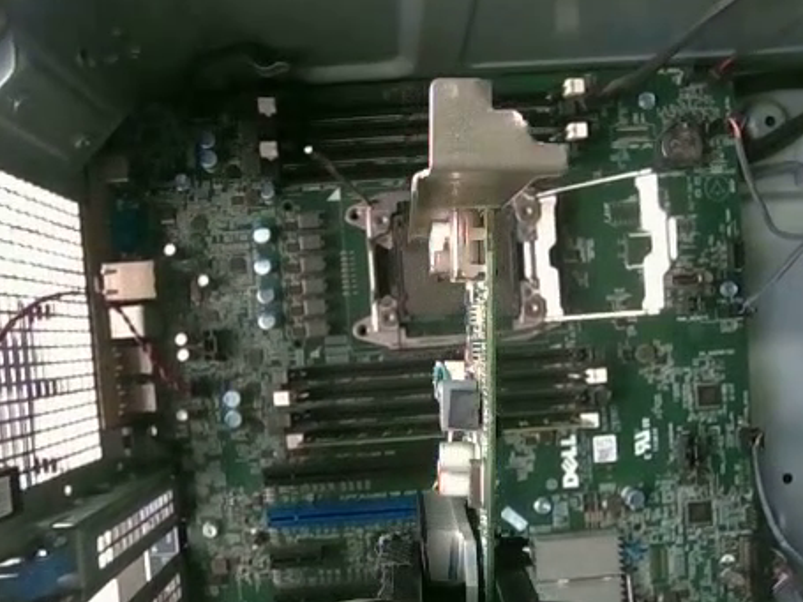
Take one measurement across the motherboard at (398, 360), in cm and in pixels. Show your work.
Real span ~ 27.9 cm
Edge pixels: (176, 370), (744, 345)
Span in the image = sqrt((744 - 176)**2 + (370 - 345)**2) = 569 px
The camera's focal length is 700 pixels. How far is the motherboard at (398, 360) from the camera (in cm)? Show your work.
Distance = focal length * real span / span in the image = 700 * 27.9 / 569 = 34.3 cm
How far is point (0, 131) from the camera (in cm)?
22.8
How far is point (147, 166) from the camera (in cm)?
33.5
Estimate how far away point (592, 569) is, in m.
0.34
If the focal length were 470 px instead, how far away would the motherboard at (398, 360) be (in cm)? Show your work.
Distance = focal length * real span / span in the image = 470 * 27.9 / 569 = 23.0 cm
